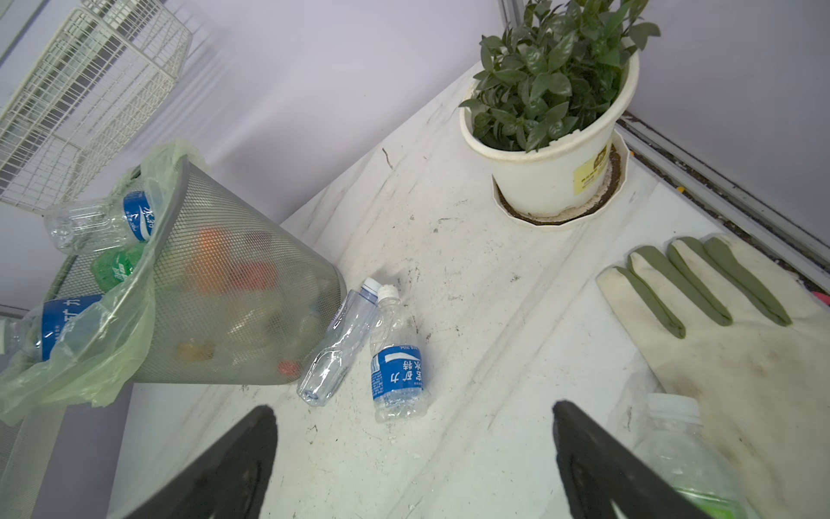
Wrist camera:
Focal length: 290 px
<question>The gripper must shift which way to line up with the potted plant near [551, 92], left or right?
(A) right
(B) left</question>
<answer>A</answer>
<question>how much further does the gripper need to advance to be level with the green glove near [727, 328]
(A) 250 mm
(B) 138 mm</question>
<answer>B</answer>
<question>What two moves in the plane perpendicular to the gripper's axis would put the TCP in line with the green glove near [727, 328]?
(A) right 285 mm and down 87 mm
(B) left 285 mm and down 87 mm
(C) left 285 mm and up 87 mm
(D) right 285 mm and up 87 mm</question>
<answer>A</answer>
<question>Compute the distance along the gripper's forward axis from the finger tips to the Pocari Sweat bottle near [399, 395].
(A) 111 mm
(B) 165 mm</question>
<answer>B</answer>
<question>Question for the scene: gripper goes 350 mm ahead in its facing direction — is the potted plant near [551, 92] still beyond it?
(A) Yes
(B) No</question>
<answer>B</answer>
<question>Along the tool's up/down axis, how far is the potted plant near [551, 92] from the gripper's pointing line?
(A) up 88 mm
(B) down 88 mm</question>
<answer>A</answer>
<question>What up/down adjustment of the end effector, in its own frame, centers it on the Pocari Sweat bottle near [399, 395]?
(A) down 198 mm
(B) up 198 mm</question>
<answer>A</answer>
